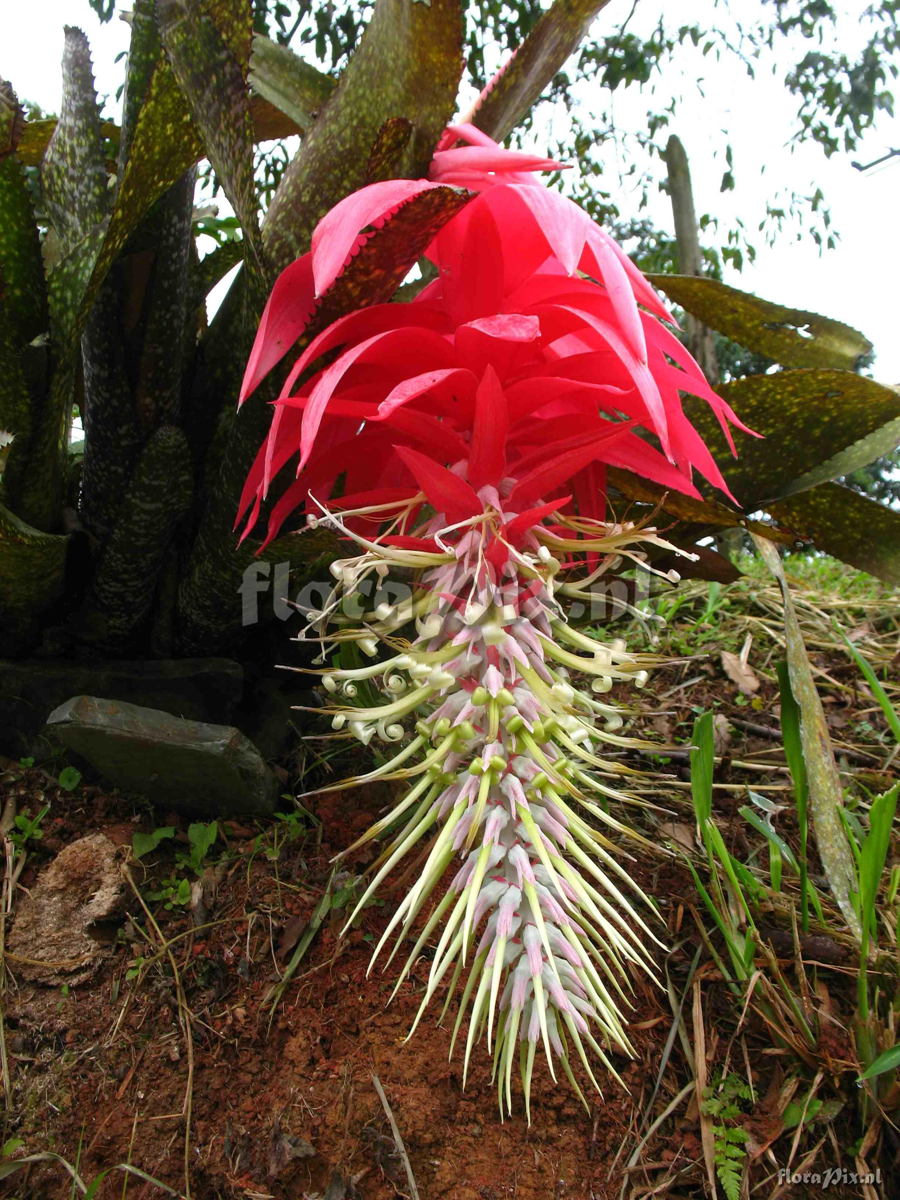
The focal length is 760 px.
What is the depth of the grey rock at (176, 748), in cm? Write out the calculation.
Endpoints: (49, 732), (278, 785)
True size: about 18.1 cm
Size in pixels = sqrt((278 - 49)^2 + (785 - 732)^2) = 235 px
Distance = focal length * true size / size in pixels = 760 * 18.1 / 235 = 58.5 cm
